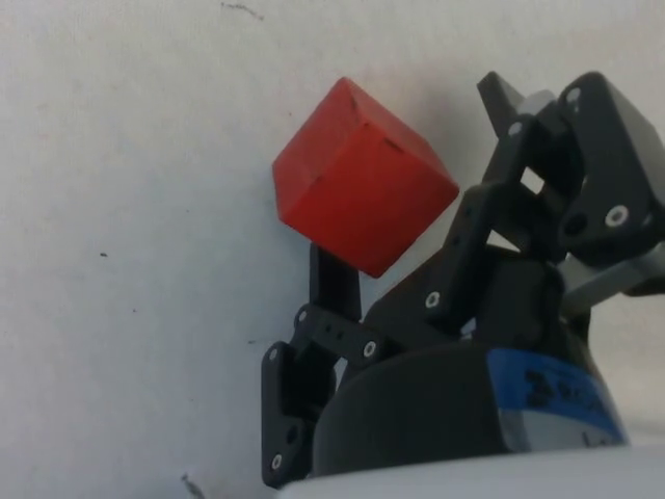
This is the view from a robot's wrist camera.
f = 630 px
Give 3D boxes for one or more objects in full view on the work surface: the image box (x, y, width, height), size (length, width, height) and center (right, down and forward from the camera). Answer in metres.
- red cube: [273, 78, 186, 199]; [0.050, 0.049, 0.048]; [0.011, -0.031, 0.250] m

